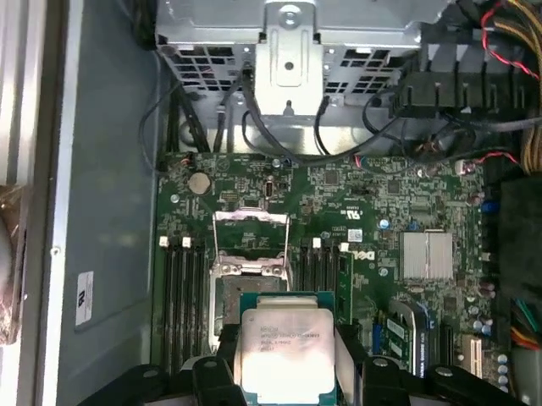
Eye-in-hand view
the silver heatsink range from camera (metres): 0.299
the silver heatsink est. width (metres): 0.047
